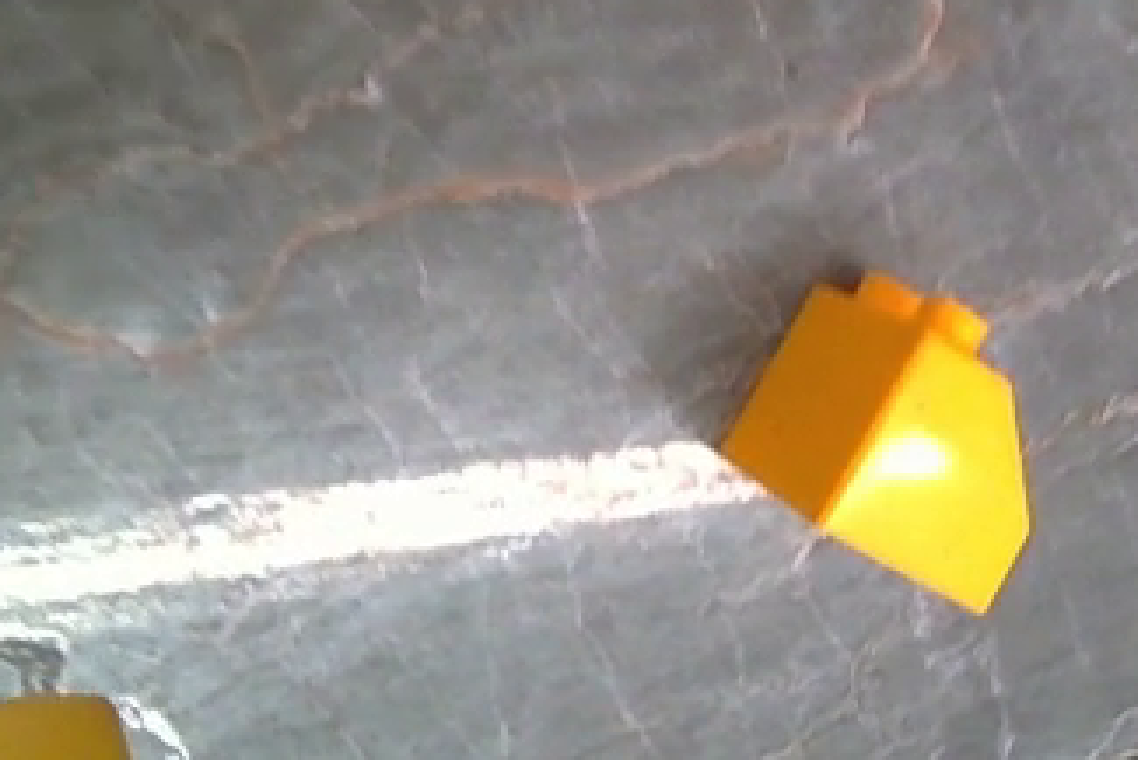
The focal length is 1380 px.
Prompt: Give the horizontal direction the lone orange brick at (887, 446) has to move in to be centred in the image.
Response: left

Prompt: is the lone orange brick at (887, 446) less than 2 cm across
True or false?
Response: false

